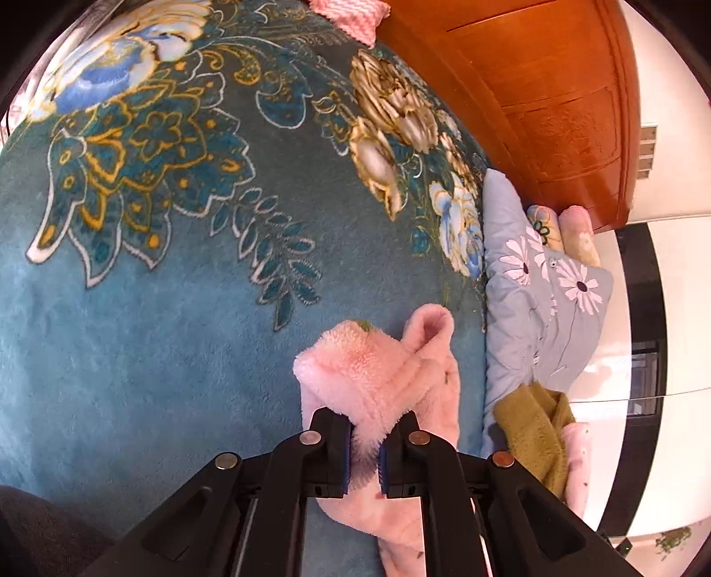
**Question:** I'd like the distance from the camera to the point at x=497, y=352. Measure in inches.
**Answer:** About 17.3 inches.

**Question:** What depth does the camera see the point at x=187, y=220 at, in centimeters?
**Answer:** About 13.5 centimeters from the camera.

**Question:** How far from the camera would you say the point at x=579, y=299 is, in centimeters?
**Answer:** It's about 71.6 centimeters away.

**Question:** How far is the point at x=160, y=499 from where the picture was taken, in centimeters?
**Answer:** About 10.0 centimeters from the camera.

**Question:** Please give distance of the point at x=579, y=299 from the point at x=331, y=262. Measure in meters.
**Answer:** Looks like 0.925 meters.

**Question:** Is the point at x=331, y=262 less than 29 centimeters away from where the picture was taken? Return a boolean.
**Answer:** True

